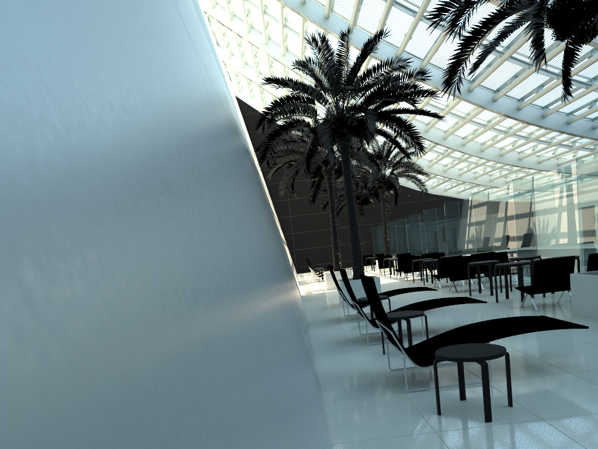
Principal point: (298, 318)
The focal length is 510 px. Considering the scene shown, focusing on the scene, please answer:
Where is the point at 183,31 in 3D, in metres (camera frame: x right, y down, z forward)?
(-0.75, -1.85, 3.29)

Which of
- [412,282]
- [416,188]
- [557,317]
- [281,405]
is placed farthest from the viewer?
[416,188]

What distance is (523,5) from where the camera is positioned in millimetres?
7536

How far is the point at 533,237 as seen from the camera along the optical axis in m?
12.7

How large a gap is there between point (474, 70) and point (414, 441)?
818 centimetres

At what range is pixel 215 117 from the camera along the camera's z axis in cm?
354

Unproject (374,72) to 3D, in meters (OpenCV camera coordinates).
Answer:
(1.86, -6.10, 12.60)

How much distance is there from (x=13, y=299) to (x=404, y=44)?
63.7ft

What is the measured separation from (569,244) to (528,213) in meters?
1.74

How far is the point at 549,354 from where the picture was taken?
19.0 feet

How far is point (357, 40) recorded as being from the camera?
59.5 feet

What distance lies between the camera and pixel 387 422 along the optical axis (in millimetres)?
4193

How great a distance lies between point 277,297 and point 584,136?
1962cm

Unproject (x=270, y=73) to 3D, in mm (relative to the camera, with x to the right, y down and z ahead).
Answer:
(-1547, -13390, 27812)

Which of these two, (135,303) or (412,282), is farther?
(412,282)

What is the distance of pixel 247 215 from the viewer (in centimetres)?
335

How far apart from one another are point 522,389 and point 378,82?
30.2ft

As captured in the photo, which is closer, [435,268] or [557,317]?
[557,317]

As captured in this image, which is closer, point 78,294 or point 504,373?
point 78,294

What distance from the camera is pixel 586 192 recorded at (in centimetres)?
974

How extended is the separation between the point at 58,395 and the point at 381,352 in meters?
6.69

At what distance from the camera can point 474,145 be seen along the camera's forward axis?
80.5ft

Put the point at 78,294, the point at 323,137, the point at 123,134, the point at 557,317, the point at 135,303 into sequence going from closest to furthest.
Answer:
1. the point at 78,294
2. the point at 135,303
3. the point at 123,134
4. the point at 557,317
5. the point at 323,137
